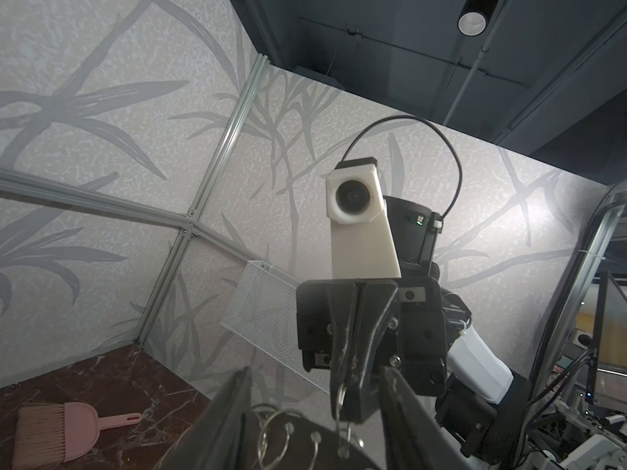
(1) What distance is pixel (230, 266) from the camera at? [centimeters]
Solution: 84.9 cm
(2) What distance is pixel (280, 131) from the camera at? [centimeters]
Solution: 86.3 cm
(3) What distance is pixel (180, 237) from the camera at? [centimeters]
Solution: 86.3 cm
